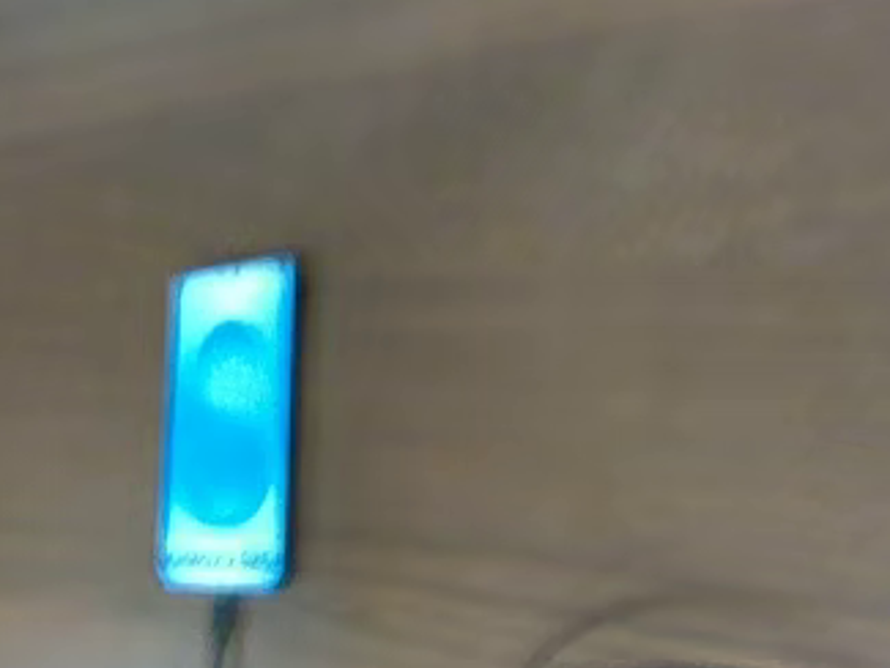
### Camera-to-phone range? Tell me briefly.
The phone sits about 0.435 m away.

### The length of the phone is what? Tell me briefly.
Looks like 0.157 m.

